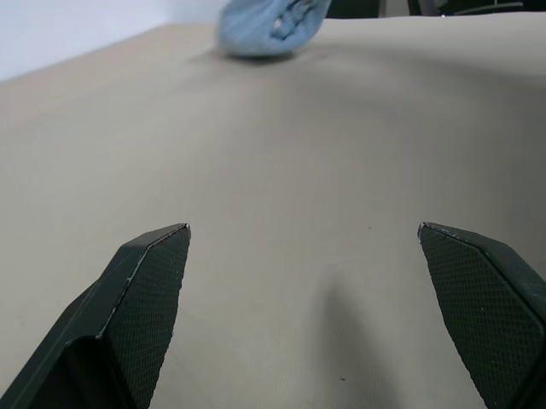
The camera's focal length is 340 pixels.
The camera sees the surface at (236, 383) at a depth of 0.122 meters.
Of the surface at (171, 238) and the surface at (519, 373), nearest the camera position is the surface at (519, 373).
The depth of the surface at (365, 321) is 0.135 meters.
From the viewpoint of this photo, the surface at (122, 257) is 0.071 meters away.
